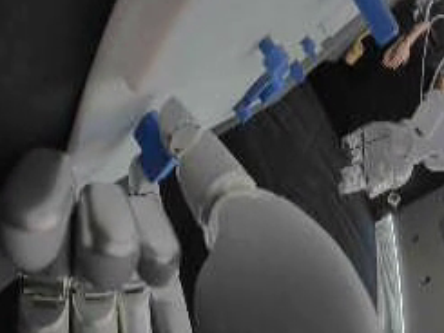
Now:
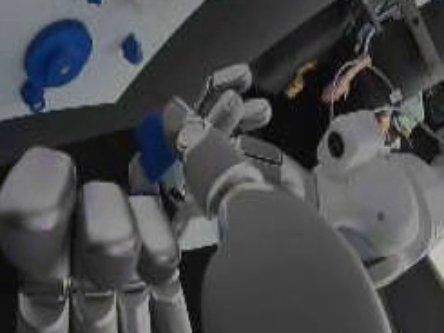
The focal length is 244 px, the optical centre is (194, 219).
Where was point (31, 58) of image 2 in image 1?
[262, 87]
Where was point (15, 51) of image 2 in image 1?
[250, 81]
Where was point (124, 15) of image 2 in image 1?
[301, 49]
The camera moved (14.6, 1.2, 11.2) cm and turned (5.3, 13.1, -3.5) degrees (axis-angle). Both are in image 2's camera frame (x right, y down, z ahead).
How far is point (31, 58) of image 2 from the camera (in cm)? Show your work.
Match in image 1: (262, 87)
Lens distortion: too large to triangulate
Depth ≈ 14.7 cm
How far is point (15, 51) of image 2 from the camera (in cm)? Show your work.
Match in image 1: (250, 81)
Lens distortion: too large to triangulate
Depth ≈ 14.0 cm
